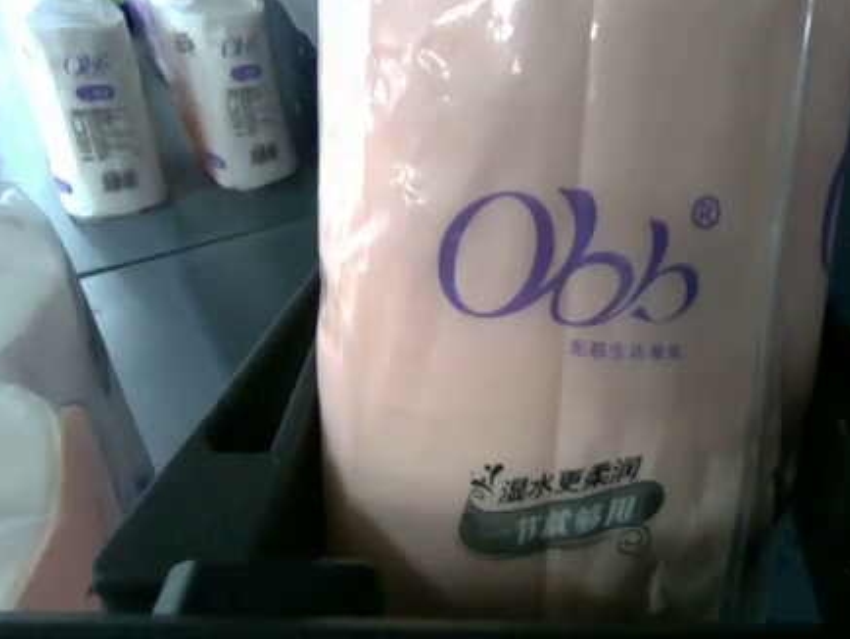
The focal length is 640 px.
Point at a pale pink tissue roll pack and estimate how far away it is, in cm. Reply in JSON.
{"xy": [588, 83], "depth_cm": 6.5}
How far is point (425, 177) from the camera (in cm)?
6.9
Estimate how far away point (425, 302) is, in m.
0.07
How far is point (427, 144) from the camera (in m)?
0.07
